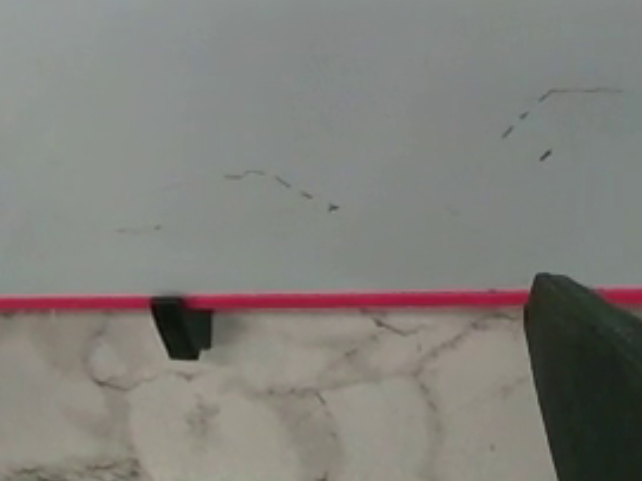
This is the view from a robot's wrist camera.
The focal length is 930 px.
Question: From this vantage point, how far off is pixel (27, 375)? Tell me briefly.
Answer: Approximately 42.6 centimeters.

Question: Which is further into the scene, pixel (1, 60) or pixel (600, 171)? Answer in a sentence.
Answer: That would be pixel (1, 60).

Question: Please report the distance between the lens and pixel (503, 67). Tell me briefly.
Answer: Around 28.3 centimeters.

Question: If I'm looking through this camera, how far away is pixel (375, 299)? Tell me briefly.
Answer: Roughly 33.6 centimeters from the viewpoint.

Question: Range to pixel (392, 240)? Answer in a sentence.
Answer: It's roughly 32.3 centimeters from the lens.

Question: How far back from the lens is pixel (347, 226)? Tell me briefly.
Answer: Around 32.6 centimeters.

